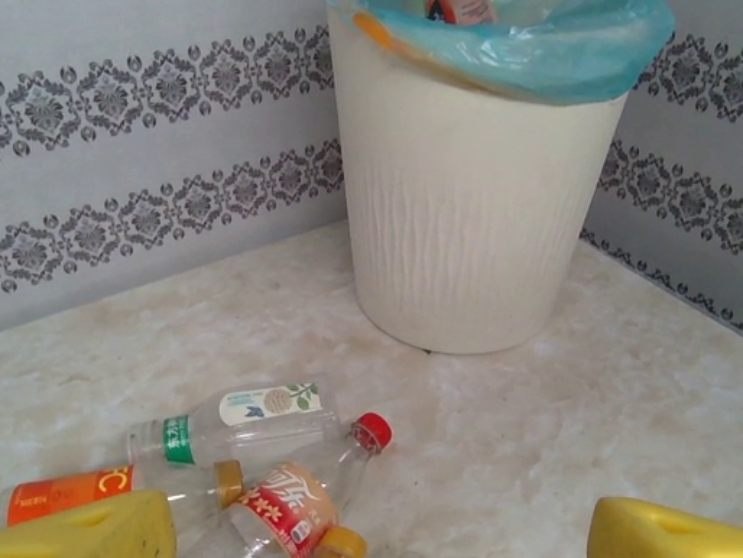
> I need to know whether the red label at (35, 499) is less than 19 centimeters from the hand's fingertips.
nope
> Please report the left/right offset of the red-and-white label at (289, 499) from the gripper. I need it in centimeters. Count right as positive.
-6.0
> How far must you still advance to be level with the red-and-white label at (289, 499) in centimeters?
21.1
